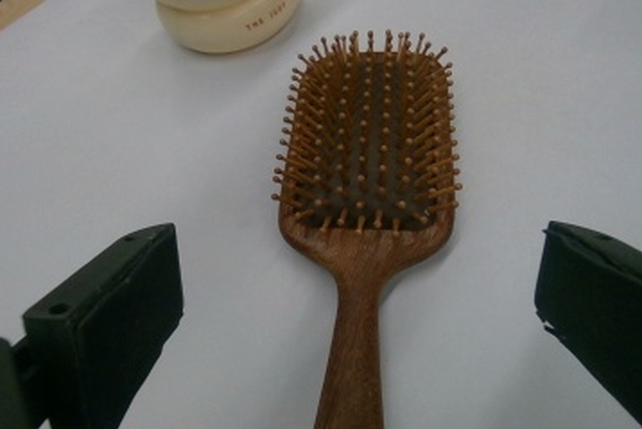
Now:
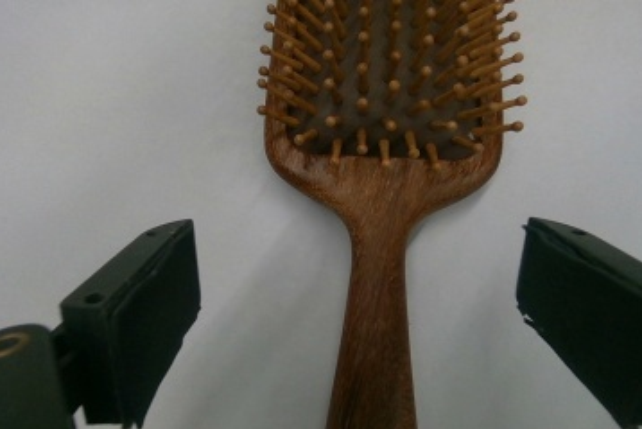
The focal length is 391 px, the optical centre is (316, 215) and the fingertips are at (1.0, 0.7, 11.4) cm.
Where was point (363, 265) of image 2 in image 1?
[345, 307]
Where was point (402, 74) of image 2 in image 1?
[371, 171]
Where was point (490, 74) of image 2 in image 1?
[432, 170]
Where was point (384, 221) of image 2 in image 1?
[361, 275]
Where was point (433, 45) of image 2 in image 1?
[391, 151]
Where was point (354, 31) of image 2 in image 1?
[338, 144]
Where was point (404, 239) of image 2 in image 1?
[377, 289]
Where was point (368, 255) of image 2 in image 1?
[348, 300]
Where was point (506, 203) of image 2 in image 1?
[465, 265]
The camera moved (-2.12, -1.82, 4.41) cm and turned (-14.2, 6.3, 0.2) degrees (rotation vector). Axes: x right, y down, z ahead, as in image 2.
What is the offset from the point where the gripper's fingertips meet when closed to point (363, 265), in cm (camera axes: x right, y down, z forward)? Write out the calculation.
Match in image 1: (345, 307)
Lens distortion: small
Without the rotation = (345, 307) rotated by (14.2, -6.3, -0.2) degrees = (302, 208)
Disparity in x = 302 - 363 = -61 px
Pixels from centre = 302 - 316 = -14 px
Depth = (focal length * move right - pixels from centre * move ahead) / disparity = (391 * (-2.12) - (-14) * 4.41) / (-61) = (-828.92 - (-61.74)) / (-61) = -767.18 / (-61) = 12.6 cm
Right of the camera = (x - centre x) * depth / focal length = (363 - 316) * 12.6 / 391 = 1.5 cm
Down from the camera = (y - centre y) * depth / focal length = (265 - 215) * 12.6 / 391 = 1.6 cm
Offset = (right, down, depth) - fingertips = (1.5, 1.6, 12.6) - (1.0, 0.7, 11.4) = (0.5, 0.9, 1.2) cm
Between the fingers? maybe
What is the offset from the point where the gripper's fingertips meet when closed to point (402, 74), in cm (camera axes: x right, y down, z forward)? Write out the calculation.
Match in image 1: (371, 171)
Lens distortion: small
Without the rotation = (371, 171) rotated by (14.2, -6.3, -0.2) degrees = (329, 69)
Disparity in x = 329 - 402 = -73 px
Pixels from centre = 329 - 316 = 13 px
Depth = (focal length * move right - pixels from centre * move ahead) / disparity = (391 * (-2.12) - 13 * 4.41) / (-73) = (-828.92 - 57.33) / (-73) = -886.25 / (-73) = 12.1 cm
Right of the camera = (x - centre x) * depth / focal length = (402 - 316) * 12.1 / 391 = 2.7 cm
Down from the camera = (y - centre y) * depth / focal length = (74 - 215) * 12.1 / 391 = -4.4 cm
Offset = (right, down, depth) - fingertips = (2.7, -4.4, 12.1) - (1.0, 0.7, 11.4) = (1.7, -5.1, 0.7) cm
Between the fingers? no
